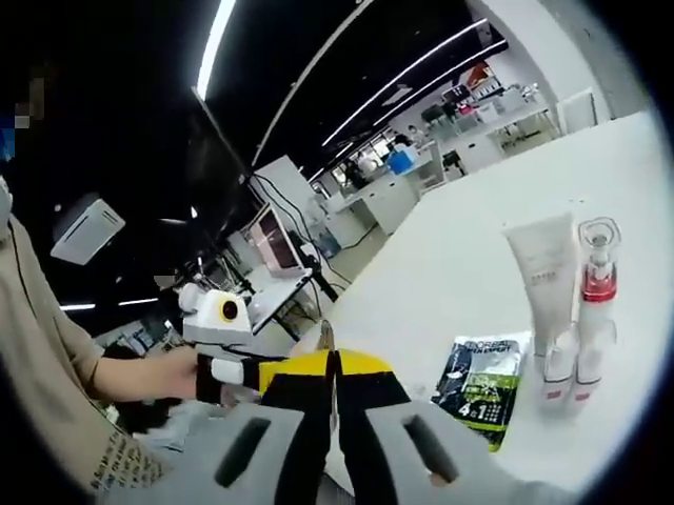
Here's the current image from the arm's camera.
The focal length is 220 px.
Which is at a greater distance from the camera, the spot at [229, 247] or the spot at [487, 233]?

The spot at [229, 247].

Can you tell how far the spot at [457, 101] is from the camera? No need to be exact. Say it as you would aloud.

Eleven feet.

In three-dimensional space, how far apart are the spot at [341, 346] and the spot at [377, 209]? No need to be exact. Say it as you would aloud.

Nine feet.

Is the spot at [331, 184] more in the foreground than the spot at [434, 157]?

No.

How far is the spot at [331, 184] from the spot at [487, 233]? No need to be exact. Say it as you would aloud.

Seventeen feet.

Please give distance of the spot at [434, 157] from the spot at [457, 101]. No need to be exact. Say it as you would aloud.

Ten feet.

